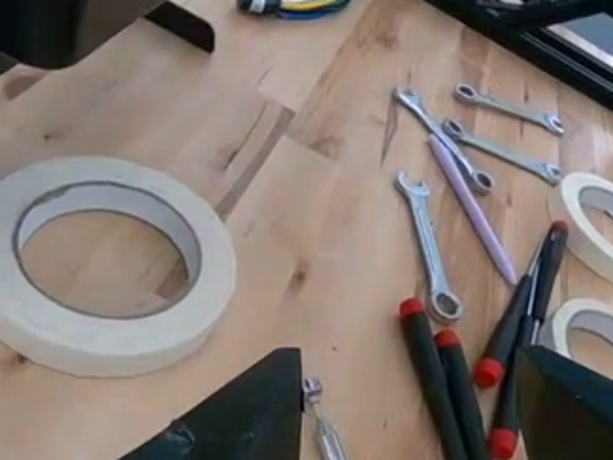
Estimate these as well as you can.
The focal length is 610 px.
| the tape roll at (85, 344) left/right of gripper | Left. |
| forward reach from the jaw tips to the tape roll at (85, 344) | 12.0 centimeters. |
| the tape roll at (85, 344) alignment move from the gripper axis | 11.6 centimeters left and 5.4 centimeters down. |
